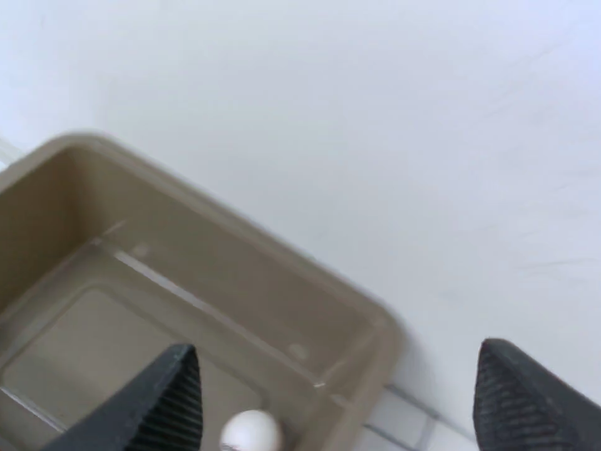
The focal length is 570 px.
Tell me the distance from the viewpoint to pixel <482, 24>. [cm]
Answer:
23.2 cm
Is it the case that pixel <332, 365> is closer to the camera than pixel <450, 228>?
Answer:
no
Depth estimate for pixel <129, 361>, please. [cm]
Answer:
42.4 cm
